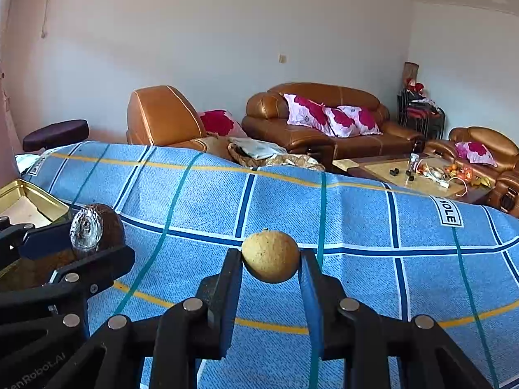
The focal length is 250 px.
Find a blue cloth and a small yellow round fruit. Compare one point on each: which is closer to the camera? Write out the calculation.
Blue cloth: at (392, 253), depth ~ 21.6 cm
Small yellow round fruit: at (270, 253), depth ~ 10.9 cm
Depths: 10.9 < 21.6
Closer to the camera: small yellow round fruit
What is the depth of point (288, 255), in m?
0.110
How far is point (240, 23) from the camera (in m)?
2.180
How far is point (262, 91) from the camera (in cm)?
262.3
